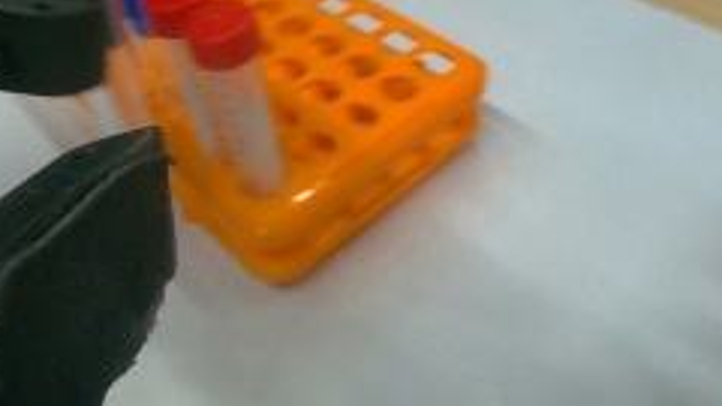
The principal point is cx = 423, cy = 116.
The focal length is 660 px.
Input: Where is the small red-capped tube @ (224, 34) located with respect to the camera? Answer as x, y, z in cm, with axes x right, y down, z forward.
Output: (-5.4, -2.2, 17.7)
